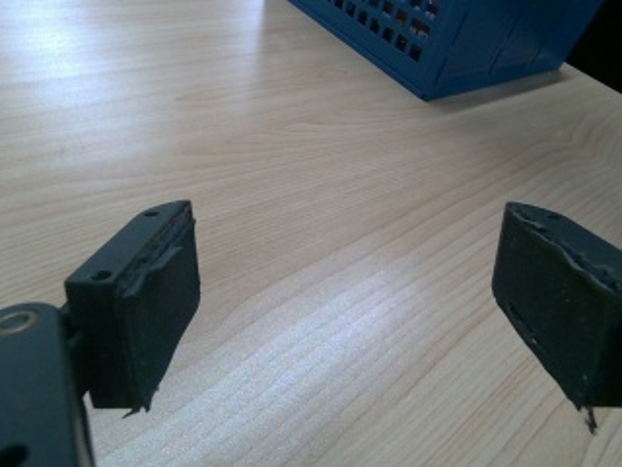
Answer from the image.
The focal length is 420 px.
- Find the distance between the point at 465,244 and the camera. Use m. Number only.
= 0.250
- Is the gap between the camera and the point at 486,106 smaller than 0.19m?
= No
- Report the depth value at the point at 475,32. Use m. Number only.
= 0.338
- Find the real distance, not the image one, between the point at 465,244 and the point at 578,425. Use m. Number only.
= 0.106
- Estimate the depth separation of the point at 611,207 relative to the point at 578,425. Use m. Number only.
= 0.127
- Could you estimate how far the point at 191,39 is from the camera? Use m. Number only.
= 0.353
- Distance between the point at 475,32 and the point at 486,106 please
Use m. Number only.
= 0.071
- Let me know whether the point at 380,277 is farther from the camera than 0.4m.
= No
